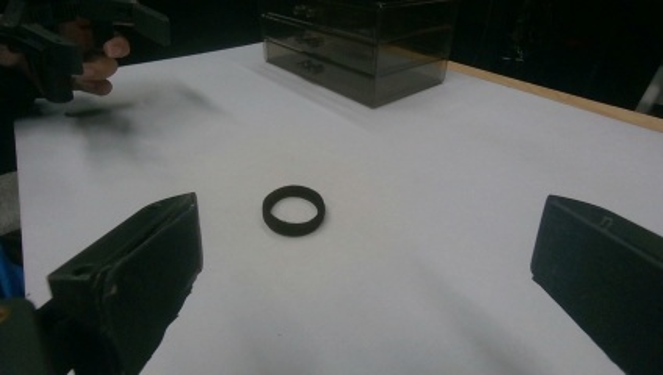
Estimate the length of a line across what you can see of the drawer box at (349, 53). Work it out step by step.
Real size ≈ 25.8 cm
Opposite edges: (265, 53), (449, 53)
Size in the image = 449 - 265 = 184 px
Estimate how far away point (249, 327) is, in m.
0.168
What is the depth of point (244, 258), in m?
0.204
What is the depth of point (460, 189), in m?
0.257
